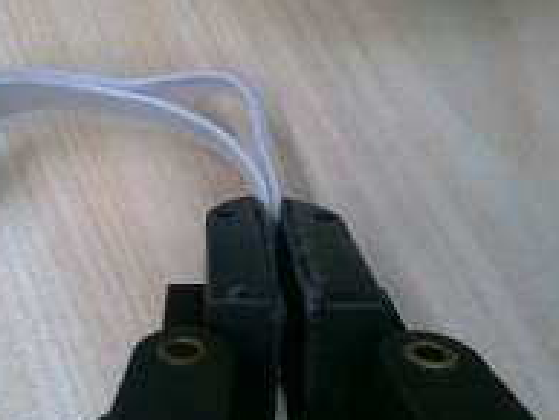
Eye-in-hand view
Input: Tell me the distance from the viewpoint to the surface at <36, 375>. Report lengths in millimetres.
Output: Somewhere near 115 mm.
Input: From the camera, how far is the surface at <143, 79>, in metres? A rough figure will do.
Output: 0.12 m.
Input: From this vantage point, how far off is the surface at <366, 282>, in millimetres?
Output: Around 79 mm.
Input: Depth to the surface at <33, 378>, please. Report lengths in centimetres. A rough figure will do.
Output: 12 cm.
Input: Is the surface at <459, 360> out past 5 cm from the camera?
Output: Yes
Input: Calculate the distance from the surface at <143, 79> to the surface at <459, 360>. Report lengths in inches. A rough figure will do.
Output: Looks like 3 in.
